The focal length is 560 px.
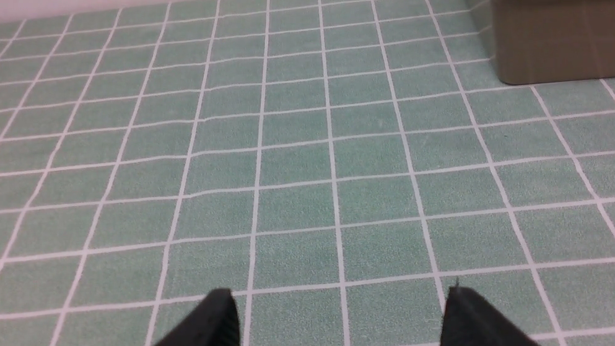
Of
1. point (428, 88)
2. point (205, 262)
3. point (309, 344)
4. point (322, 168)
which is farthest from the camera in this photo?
point (428, 88)

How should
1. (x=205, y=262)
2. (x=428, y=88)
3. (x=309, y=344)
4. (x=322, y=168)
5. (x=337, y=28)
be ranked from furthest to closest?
(x=337, y=28) > (x=428, y=88) > (x=322, y=168) > (x=205, y=262) > (x=309, y=344)

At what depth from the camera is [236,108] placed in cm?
40.3

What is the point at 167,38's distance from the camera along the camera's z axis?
491 millimetres

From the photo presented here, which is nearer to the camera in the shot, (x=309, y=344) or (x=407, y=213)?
(x=309, y=344)

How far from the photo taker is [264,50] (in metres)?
0.459

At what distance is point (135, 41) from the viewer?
493mm

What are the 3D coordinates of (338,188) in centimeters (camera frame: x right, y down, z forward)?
(1.8, 0.9, 33.0)

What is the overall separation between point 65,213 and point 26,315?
0.072m

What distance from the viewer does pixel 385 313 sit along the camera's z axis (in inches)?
10.33

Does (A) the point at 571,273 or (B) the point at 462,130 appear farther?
(B) the point at 462,130

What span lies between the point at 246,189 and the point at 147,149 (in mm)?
84

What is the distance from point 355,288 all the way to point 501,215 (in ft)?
0.303

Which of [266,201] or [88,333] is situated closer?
[88,333]

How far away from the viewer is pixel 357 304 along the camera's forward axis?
268mm

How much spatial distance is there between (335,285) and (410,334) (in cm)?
4.6

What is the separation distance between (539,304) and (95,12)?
472mm

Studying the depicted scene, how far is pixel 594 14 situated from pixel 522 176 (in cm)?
11.6

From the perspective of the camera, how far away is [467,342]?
9.6 cm

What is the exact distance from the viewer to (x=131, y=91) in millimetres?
434

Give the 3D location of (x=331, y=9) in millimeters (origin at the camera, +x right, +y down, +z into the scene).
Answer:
(22, -145, 499)

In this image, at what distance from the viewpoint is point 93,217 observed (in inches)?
13.18

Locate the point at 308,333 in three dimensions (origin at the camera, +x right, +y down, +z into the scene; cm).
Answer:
(0.0, 7.5, 26.0)
